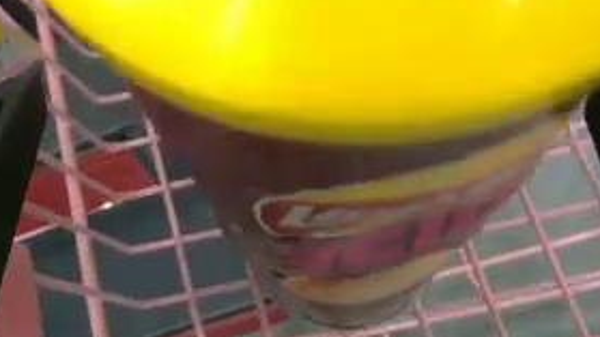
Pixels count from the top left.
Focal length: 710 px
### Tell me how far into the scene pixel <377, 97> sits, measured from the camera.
~2.2 inches

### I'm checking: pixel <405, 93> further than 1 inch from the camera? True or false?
true

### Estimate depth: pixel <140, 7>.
~2.3 inches

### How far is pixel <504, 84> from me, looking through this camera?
~2.3 inches

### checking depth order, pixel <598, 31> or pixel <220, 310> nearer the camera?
pixel <598, 31>

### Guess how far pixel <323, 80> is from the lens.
~2.2 inches

